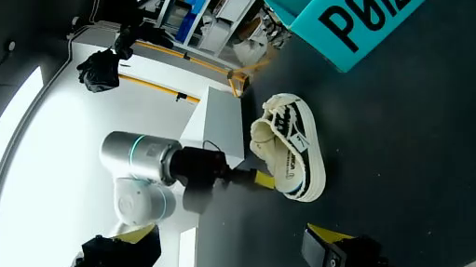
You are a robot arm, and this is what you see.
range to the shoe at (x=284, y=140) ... 322 mm
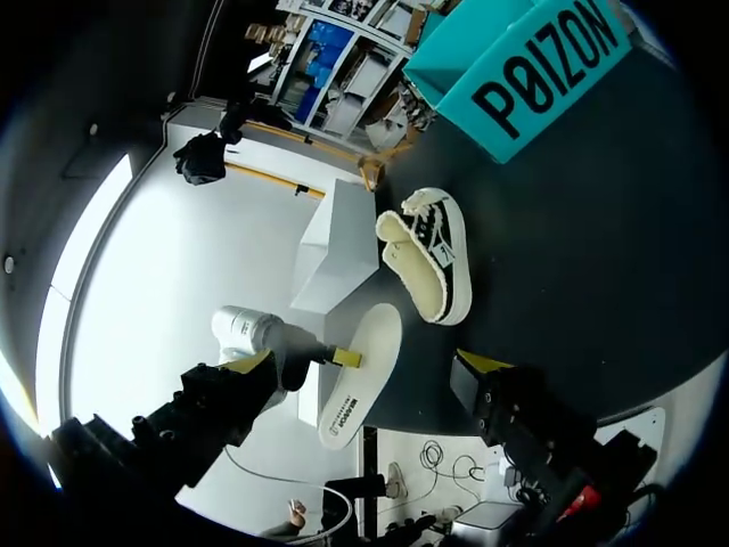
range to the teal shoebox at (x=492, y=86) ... 202 mm
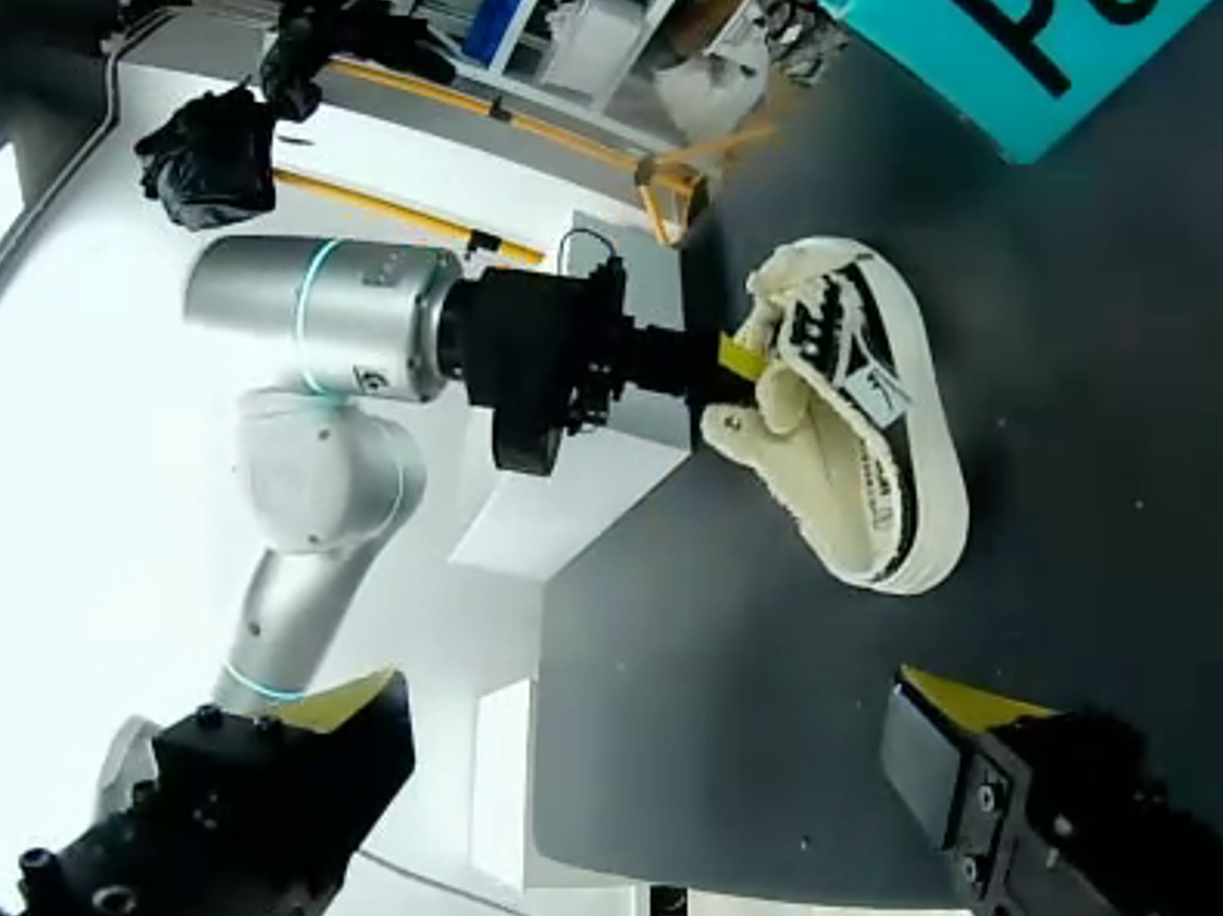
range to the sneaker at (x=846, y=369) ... 337 mm
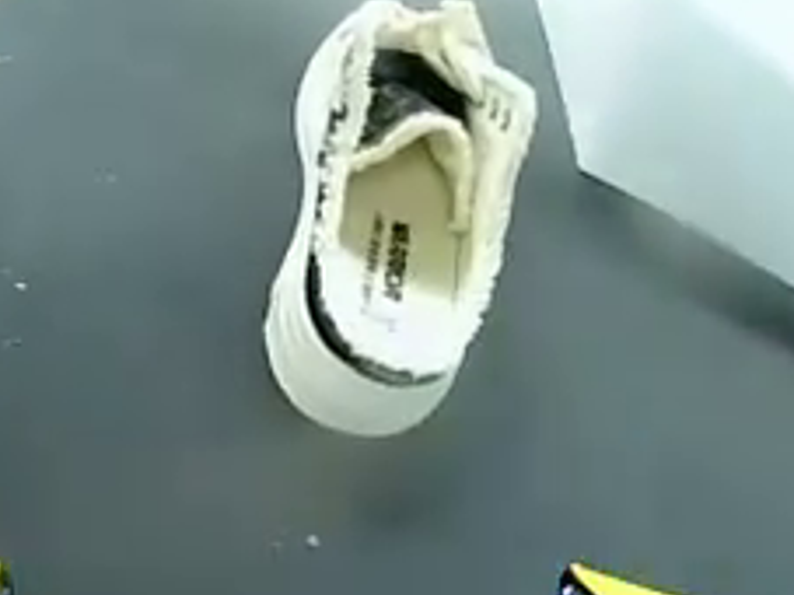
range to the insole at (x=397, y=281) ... 303 mm
